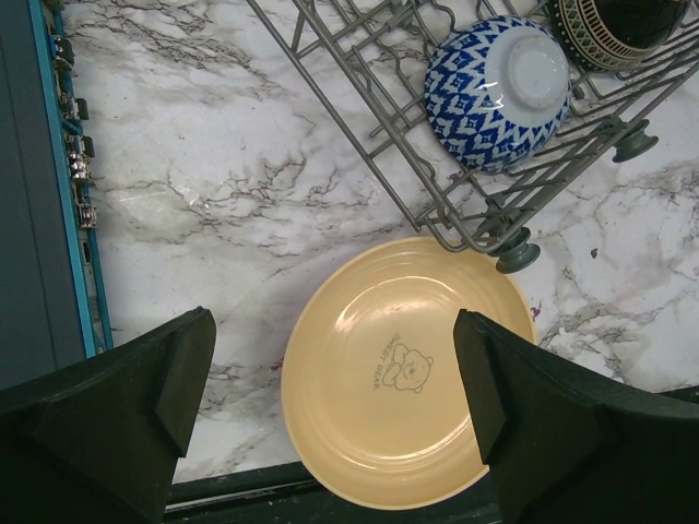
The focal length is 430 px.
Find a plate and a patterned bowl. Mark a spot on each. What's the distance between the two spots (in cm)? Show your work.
Plate: at (377, 417), depth ~ 32.3 cm
Patterned bowl: at (496, 82), depth ~ 28.8 cm
Gap in the image plane ~ 25.2 cm
Depth gap = 32.3 - 28.8 = 3.5 cm
Total distance = sqrt(gap in the image plane**2 + depth gap**2) = sqrt(25.2**2 + 3.5**2) = 25.4 cm
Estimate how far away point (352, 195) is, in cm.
32.5
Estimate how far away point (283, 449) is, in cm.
31.9
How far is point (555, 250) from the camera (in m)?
0.373
